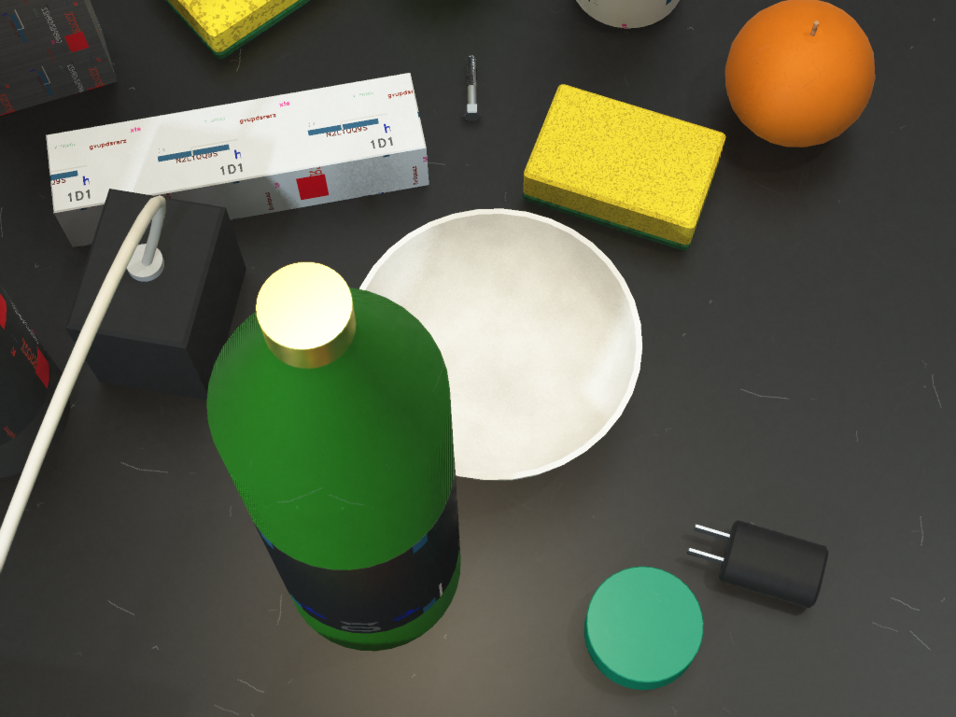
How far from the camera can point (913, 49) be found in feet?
2.879

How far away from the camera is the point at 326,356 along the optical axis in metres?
0.478

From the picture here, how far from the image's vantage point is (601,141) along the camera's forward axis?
82.1 cm

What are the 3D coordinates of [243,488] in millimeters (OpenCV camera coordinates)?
(-85, 47, 545)

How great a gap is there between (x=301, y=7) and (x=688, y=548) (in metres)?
0.391

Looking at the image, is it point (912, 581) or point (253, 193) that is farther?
point (253, 193)

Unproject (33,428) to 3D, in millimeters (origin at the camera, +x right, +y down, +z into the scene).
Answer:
(-222, 35, 755)

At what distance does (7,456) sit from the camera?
2.486 ft

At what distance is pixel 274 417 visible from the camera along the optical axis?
1.662ft

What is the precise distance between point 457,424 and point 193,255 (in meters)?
0.160

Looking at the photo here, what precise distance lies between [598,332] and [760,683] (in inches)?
7.64

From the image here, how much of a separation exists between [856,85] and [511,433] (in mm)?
259

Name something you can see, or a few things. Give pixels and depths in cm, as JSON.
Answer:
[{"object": "cylinder", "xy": [643, 627], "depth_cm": 72.7}, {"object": "plug", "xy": [769, 562], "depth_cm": 73.8}]

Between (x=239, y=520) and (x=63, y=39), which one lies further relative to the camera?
(x=63, y=39)

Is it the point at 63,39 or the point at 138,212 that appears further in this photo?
the point at 63,39

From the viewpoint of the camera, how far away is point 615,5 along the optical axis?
0.860 m

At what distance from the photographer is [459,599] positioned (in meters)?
0.754

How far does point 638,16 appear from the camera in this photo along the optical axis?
86.8 cm
